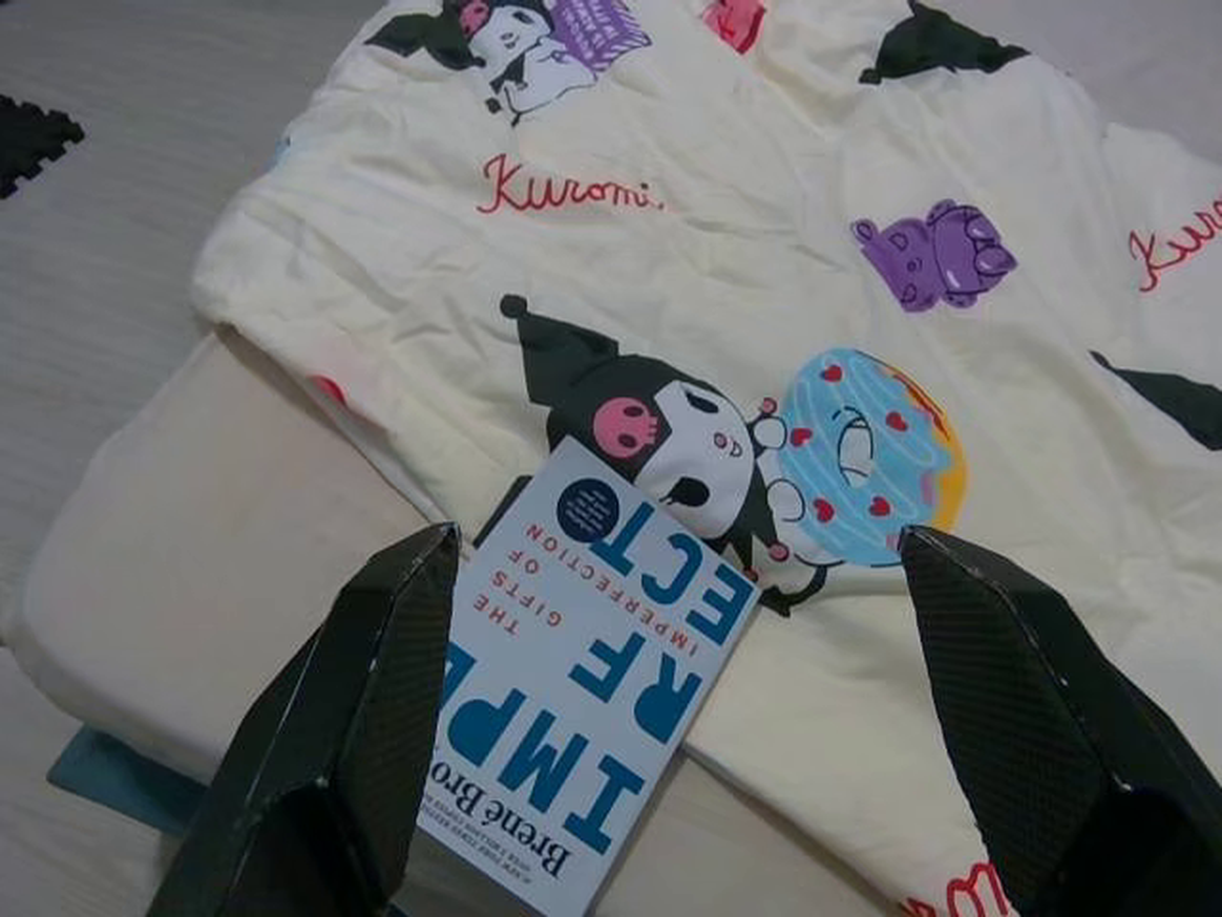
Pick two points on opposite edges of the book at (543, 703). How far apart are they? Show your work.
True size ≈ 18.6 cm
Opposite edges: (460, 855), (655, 503)
Size in the image = √((655 − 460)² + (855 − 503)²) = 402 px
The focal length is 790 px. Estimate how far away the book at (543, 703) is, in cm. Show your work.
Distance = focal length × true size ÷ size in the image = 790 × 18.6 ÷ 402 = 36.6 cm
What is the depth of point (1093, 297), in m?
0.532
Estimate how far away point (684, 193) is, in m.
0.558
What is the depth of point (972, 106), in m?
0.601
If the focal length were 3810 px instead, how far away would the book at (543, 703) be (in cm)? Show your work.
Distance = focal length × true size ÷ size in the image = 3810 × 18.6 ÷ 402 = 176.3 cm
